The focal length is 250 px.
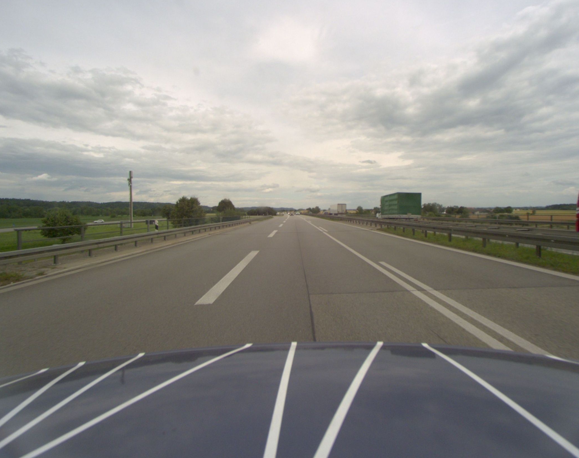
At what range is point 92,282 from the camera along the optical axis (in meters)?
6.75

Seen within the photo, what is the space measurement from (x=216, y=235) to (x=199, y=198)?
160ft

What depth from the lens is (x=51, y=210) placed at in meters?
63.5

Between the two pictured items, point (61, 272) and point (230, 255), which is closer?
point (61, 272)

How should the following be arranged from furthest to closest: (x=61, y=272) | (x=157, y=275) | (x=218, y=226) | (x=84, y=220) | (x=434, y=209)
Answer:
(x=84, y=220)
(x=218, y=226)
(x=434, y=209)
(x=61, y=272)
(x=157, y=275)

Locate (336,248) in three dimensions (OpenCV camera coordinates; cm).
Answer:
(204, 81, 1088)

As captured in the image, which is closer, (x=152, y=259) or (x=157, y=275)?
(x=157, y=275)

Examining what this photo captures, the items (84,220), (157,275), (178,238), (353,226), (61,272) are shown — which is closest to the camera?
(157,275)

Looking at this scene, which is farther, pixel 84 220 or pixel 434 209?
pixel 84 220

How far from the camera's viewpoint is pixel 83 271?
8.12 m

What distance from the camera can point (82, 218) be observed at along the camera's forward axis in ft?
215

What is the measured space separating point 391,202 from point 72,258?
24.7 meters

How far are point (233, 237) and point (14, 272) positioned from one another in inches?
430

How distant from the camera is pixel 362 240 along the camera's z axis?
44.1ft

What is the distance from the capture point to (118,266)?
29.2 ft

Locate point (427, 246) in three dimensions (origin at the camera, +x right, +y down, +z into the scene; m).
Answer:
(5.81, 0.72, 10.57)

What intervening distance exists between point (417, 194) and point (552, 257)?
1446cm

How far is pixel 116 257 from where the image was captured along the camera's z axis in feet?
33.5

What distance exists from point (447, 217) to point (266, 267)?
3623 cm

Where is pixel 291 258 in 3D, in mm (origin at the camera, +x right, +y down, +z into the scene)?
(95, 1029, 9186)

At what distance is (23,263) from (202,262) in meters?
4.53

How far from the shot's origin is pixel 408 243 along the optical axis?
11756 mm

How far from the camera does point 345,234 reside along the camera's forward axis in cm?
1701
